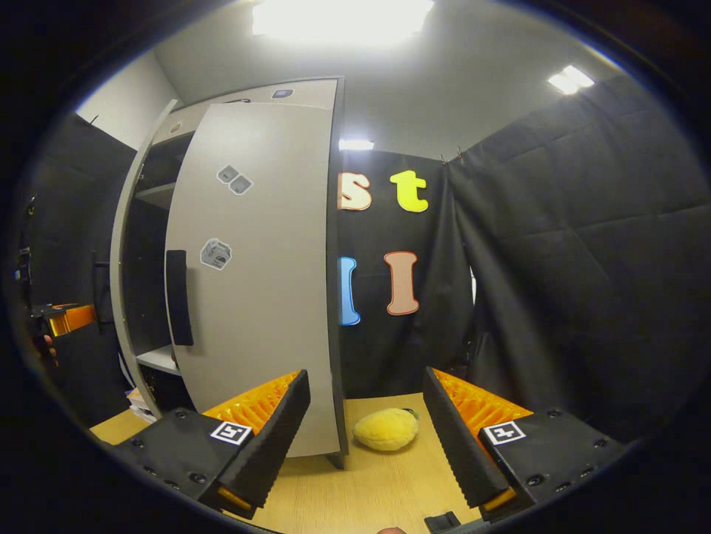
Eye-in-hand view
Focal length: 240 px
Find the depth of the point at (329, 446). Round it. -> It's about 35 cm away.
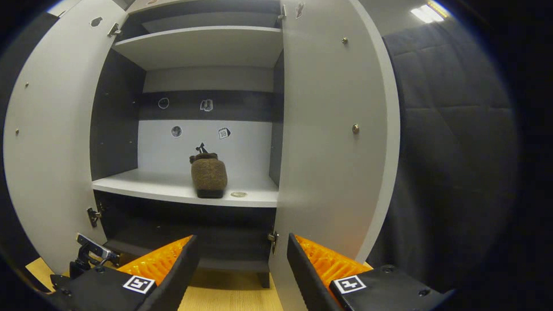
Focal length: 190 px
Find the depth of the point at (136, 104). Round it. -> It's about 52 cm away.
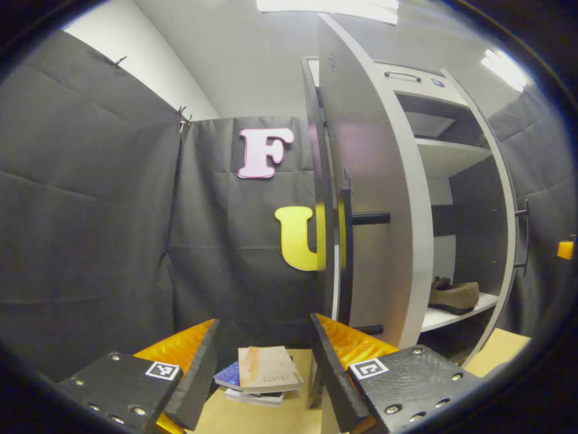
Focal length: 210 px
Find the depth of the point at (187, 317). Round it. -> It's about 85 cm away.
